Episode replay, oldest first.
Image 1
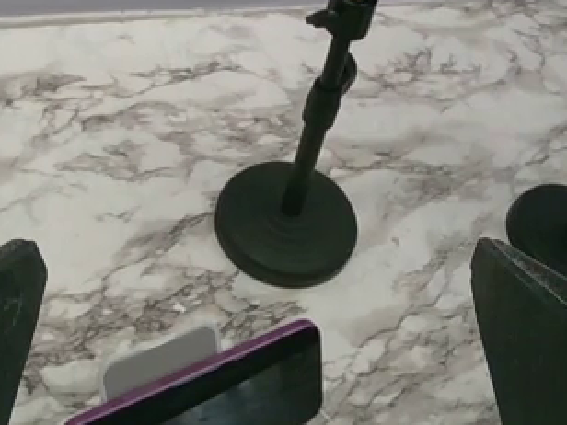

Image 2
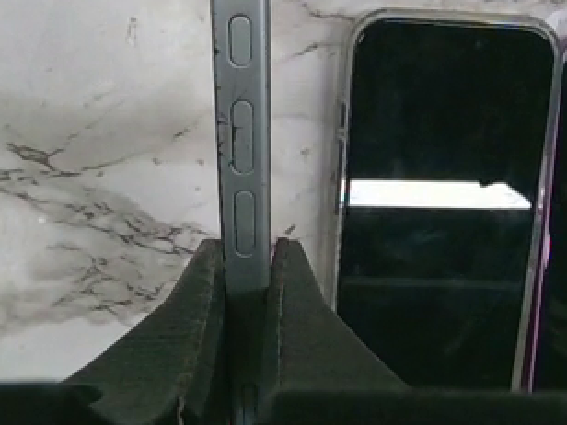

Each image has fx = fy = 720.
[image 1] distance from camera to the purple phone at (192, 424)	38.0 centimeters
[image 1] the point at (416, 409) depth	50.5 centimeters
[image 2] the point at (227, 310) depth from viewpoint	11.0 centimeters
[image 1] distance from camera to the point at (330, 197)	57.6 centimeters
